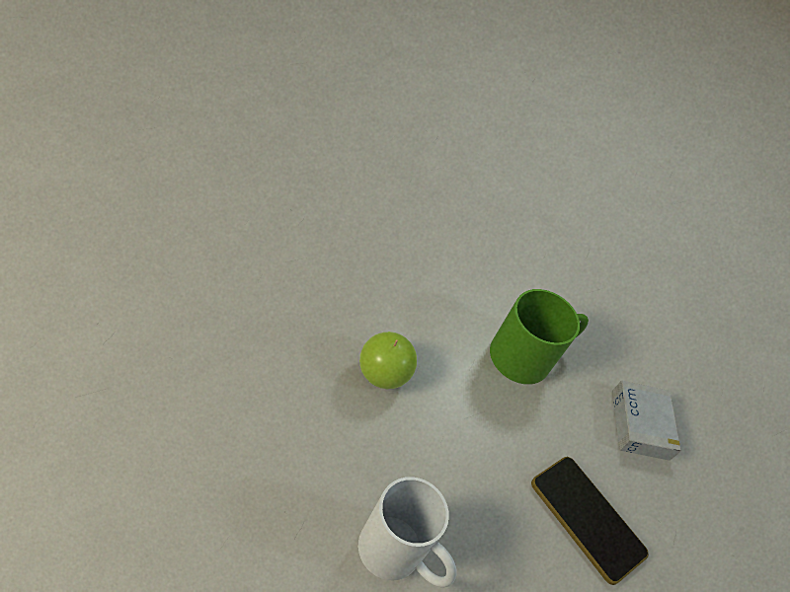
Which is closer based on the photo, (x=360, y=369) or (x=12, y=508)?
(x=12, y=508)

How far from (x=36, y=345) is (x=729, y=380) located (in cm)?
91.4

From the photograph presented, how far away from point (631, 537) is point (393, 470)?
0.287 metres

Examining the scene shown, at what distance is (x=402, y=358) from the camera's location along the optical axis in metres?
0.867

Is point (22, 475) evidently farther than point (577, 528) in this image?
No

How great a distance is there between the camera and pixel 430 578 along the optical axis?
0.745 metres

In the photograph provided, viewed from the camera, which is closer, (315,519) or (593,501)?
(315,519)

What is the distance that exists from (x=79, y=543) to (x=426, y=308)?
50.4 centimetres

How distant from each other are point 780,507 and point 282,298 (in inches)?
27.21

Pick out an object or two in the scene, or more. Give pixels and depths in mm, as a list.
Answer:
- mug [544,323]: 986 mm
- box [645,420]: 939 mm

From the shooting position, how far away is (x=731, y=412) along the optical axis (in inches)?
40.16

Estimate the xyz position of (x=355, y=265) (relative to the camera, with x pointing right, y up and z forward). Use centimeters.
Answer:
(-5.5, 4.2, 101.9)

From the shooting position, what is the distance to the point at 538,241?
1142 mm

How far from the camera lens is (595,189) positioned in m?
1.257

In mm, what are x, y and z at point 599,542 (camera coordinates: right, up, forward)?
(233, -281, 840)

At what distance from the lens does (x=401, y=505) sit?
2.554ft

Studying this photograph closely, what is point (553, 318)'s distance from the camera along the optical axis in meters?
0.971

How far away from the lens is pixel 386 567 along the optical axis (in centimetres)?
74.0
